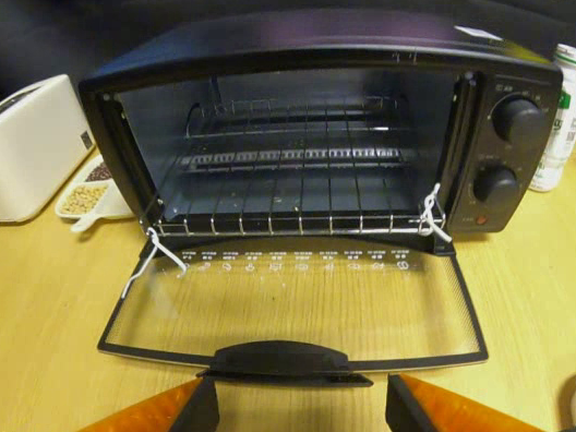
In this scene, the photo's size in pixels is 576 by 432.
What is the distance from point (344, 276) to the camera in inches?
11.43

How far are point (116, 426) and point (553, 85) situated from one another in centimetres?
31.5

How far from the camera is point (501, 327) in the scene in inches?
9.27

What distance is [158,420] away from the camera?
0.101 meters

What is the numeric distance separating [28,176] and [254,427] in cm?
44.7

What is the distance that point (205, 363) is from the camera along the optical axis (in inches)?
8.97

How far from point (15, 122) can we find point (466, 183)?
20.34 inches

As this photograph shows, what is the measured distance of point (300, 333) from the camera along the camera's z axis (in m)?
0.258

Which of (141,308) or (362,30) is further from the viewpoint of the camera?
(141,308)

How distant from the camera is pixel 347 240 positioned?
1.044ft

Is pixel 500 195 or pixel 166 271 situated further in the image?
pixel 166 271

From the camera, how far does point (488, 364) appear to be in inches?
8.47

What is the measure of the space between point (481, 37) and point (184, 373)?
0.382 m

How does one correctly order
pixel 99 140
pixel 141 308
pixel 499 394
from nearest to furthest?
pixel 499 394
pixel 99 140
pixel 141 308

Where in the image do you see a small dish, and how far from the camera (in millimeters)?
[94, 190], 418 millimeters

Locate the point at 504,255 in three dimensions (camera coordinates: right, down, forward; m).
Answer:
(0.202, 0.040, 0.290)

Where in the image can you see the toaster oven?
(323, 124)

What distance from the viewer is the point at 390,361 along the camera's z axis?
0.728ft

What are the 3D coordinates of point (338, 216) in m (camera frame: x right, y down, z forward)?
(0.041, 0.000, 0.288)

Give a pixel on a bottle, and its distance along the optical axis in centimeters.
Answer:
[563,119], 29.0 centimeters
